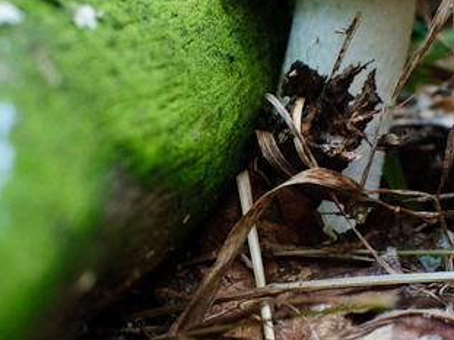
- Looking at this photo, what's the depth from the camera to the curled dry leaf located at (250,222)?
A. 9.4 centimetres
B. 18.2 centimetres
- B. 18.2 centimetres
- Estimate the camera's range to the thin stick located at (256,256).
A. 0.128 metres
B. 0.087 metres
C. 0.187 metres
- C. 0.187 metres
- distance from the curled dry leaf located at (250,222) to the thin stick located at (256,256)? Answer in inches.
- 0.3 inches
